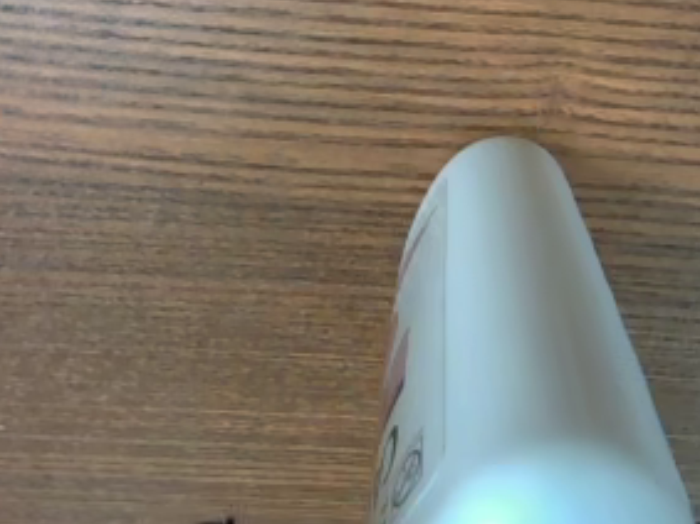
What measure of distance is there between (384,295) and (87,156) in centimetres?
5.9

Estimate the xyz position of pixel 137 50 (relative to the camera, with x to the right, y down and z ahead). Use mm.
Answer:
(-35, -36, 142)

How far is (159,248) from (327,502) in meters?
0.069

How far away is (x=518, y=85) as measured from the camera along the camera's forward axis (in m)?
0.136

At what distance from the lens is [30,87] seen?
147 mm

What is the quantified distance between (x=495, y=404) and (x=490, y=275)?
2.7 centimetres

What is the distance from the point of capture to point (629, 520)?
61 millimetres

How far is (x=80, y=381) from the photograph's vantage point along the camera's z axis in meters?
0.174

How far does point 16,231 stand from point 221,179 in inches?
1.62

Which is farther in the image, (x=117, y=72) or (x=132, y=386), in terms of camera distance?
(x=132, y=386)

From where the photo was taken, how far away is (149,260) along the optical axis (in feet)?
0.523

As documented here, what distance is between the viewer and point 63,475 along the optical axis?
0.186 m

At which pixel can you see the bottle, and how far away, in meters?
(520, 453), 0.063 meters

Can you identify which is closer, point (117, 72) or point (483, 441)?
point (483, 441)

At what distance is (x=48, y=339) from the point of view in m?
0.170

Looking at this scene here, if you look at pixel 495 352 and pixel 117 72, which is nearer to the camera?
pixel 495 352

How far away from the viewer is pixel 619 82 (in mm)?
134

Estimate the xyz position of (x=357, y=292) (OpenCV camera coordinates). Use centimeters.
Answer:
(0.2, 0.6, 15.7)
